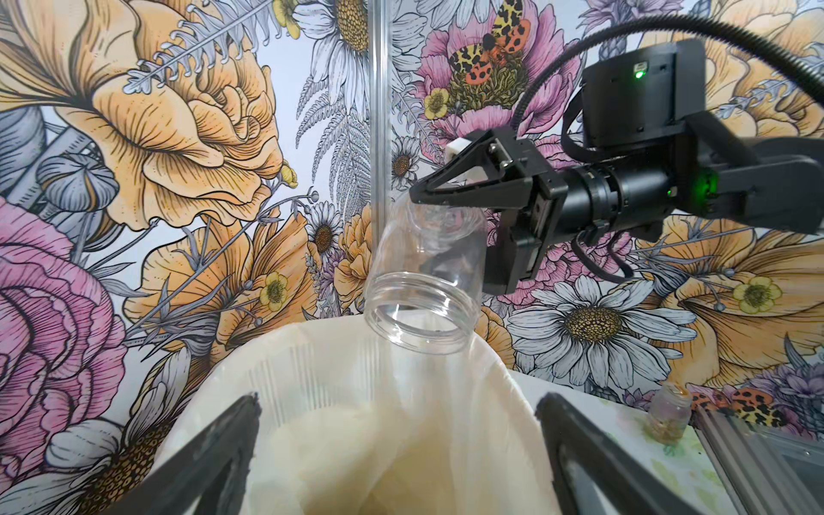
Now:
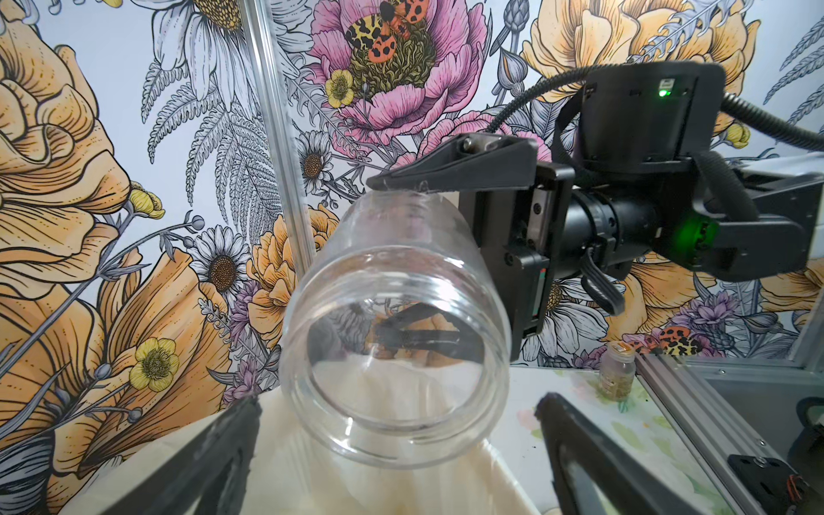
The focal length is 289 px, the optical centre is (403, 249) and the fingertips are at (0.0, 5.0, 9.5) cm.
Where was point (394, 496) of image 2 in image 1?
[432, 416]
